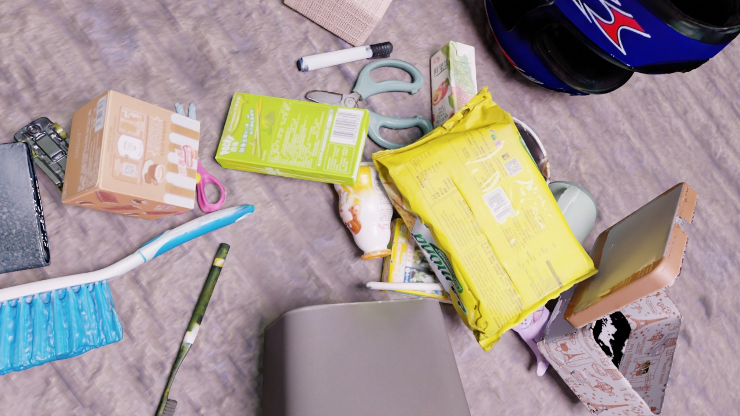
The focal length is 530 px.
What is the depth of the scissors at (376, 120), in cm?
67.4
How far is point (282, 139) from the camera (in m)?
0.57
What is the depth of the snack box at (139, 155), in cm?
51.2
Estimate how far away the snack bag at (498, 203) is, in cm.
57.1
